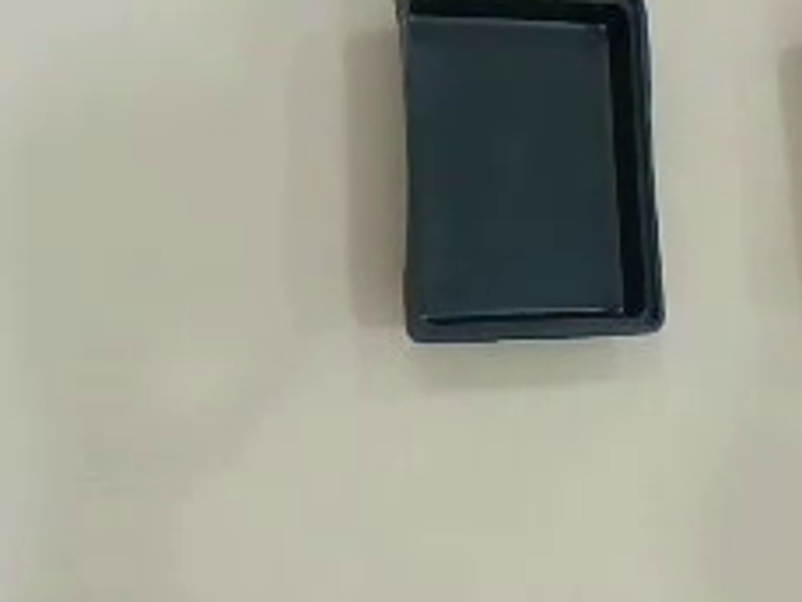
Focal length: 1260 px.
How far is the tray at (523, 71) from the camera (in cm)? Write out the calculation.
True span: about 12.7 cm
Opposite edges: (411, 161), (649, 155)
Apparent span = sqrt((649 - 411)^2 + (161 - 155)^2) = 238 px
Distance from the camera = focal length * true span / apparent span = 1260 * 12.7 / 238 = 67.2 cm
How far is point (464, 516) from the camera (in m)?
0.658
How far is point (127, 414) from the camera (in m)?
0.602
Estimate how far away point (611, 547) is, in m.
0.685
